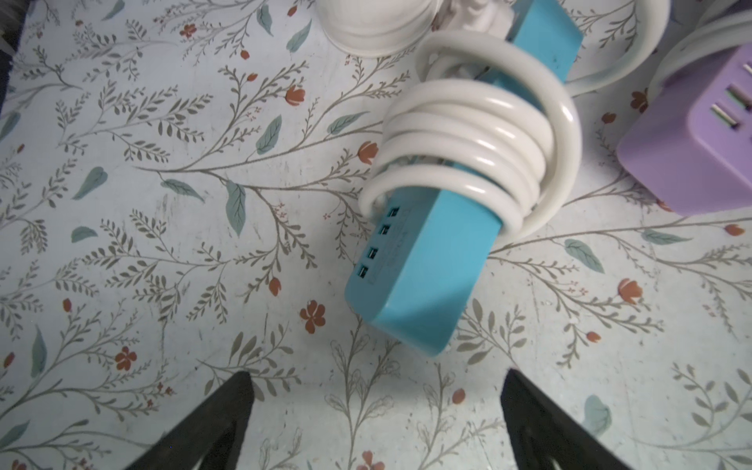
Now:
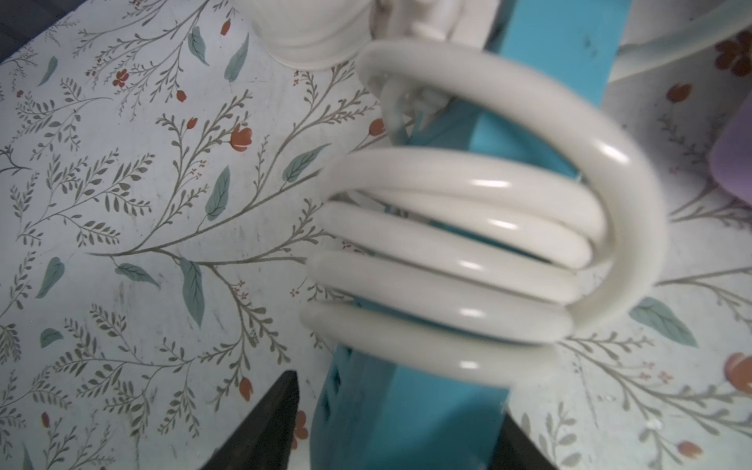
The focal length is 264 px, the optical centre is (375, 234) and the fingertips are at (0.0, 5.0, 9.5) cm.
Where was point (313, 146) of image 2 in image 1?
[355, 111]
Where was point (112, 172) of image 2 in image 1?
[169, 104]
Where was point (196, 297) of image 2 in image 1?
[238, 212]
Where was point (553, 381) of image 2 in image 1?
[512, 290]
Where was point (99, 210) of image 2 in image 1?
[151, 133]
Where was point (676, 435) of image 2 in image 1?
[586, 328]
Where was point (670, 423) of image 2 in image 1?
[583, 320]
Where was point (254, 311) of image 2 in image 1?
[290, 227]
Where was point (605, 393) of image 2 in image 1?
[546, 300]
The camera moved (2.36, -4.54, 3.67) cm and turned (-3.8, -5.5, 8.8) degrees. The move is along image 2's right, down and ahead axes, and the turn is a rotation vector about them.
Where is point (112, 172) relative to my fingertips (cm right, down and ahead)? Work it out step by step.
Same point in image 1: (169, 104)
Lens distortion: small
Corrected for the turn = (169, 104) rotated by (3.8, 5.5, -8.8) degrees = (184, 122)
Parallax in x = 184 - 112 = 72 px
Pixels from centre = 184 - 375 = -191 px
Depth = (focal length * move right - pixels from centre * move ahead) / parallax = (264 * 2.36 - (-191) * 3.67) / 72 = (623.04 - (-700.97)) / 72 = 1324.01 / 72 = 18.4 cm
Right of the camera ~ -18.4 cm
Down from the camera ~ -4.0 cm
From the fingertips = (right, down, depth) - fingertips = (-18.4, -4.0, 18.4) - (0.0, 5.0, 9.5) = (-18.4, -9.0, 8.9) cm
If I closed now, would that point be between the fingertips? no
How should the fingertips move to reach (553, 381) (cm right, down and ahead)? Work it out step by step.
Same point in image 1: (512, 290)
Lens distortion: small
Corrected for the turn = (512, 290) rotated by (3.8, 5.5, -8.8) degrees = (550, 250)
Parallax in y = 250 - 381 = -131 px
Pixels from centre = 250 - 234 = 16 px
Depth = (focal length * move down - pixels from centre * move ahead) / parallax = (264 * (-4.54) - 16 * 3.67) / (-131) = (-1198.56 - 58.72) / (-131) = -1257.28 / (-131) = 9.6 cm
Right of the camera ~ 6.5 cm
Down from the camera ~ 5.0 cm
From the fingertips = (right, down, depth) - fingertips = (6.5, 5.0, 9.6) - (0.0, 5.0, 9.5) = (6.5, 0.0, 0.1) cm
If I closed now, would that point be between the fingertips? no
